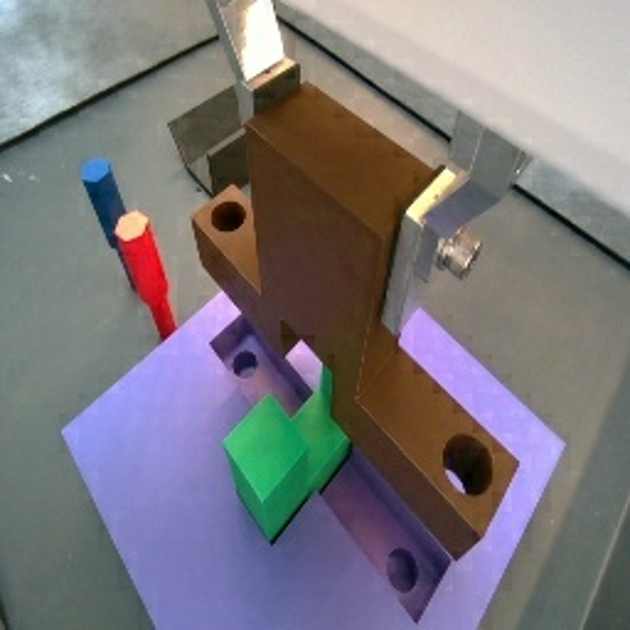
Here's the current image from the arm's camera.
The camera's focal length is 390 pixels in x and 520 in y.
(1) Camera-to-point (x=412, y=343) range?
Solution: 27.8 centimetres.
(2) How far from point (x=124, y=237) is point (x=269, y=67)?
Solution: 15.9 centimetres.
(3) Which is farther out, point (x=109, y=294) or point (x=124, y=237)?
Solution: Point (x=109, y=294).
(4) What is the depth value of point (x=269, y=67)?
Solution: 14.4 centimetres.
